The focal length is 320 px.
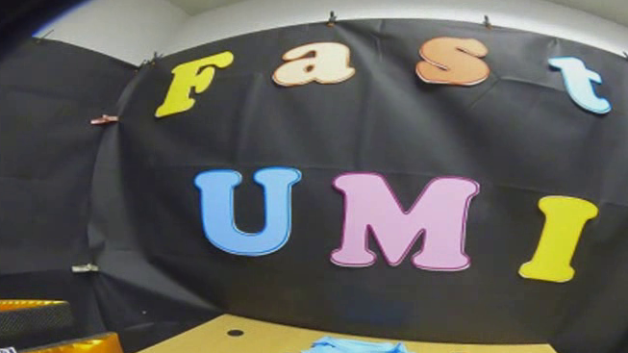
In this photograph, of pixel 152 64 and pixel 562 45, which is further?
pixel 152 64

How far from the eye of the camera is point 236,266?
0.856 m

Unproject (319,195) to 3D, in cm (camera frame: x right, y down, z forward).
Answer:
(1.6, 6.0, 84.8)

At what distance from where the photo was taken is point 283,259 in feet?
2.773

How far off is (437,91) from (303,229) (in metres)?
0.569

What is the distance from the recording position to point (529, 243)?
0.664m

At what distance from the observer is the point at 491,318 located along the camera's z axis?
67.4 centimetres

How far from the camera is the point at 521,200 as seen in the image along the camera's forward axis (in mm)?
675

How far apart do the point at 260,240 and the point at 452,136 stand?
623mm

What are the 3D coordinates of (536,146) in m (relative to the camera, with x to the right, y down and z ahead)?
(0.578, -0.124, 0.666)

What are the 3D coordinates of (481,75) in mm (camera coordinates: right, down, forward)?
(456, -360, 757)

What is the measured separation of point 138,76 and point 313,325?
1103 mm

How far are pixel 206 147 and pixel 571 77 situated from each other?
43.75 inches

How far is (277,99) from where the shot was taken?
0.874m

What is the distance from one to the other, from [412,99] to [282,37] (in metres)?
0.467

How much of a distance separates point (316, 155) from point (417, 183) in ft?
0.944

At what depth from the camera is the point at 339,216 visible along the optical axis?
842mm

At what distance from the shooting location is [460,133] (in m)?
0.744

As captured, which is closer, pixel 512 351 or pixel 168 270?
pixel 512 351

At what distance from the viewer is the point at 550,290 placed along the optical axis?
24.97 inches
